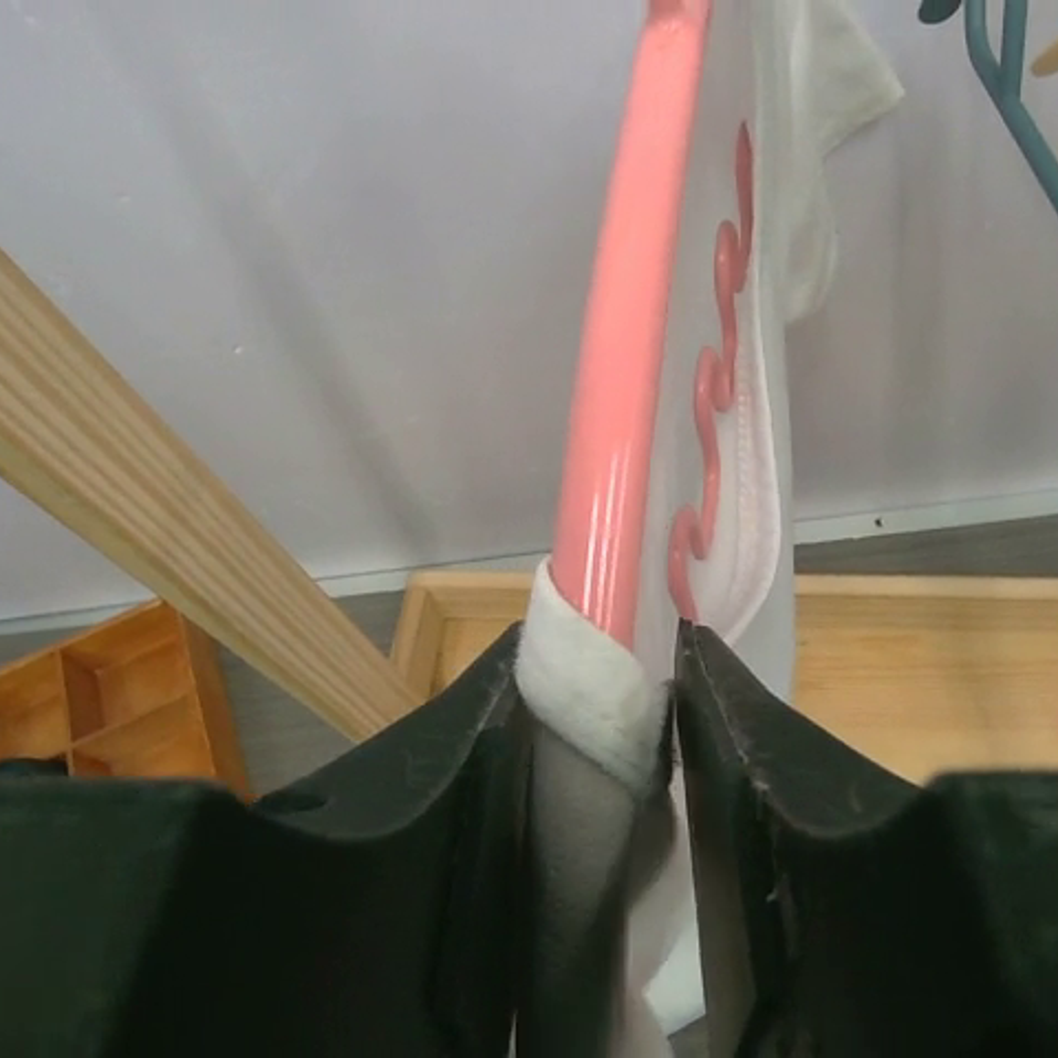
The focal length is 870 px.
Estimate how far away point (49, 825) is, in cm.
3.3
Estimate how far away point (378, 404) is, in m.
0.537
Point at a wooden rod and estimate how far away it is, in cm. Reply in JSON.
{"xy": [23, 391], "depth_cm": 23.6}
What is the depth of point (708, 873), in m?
0.090
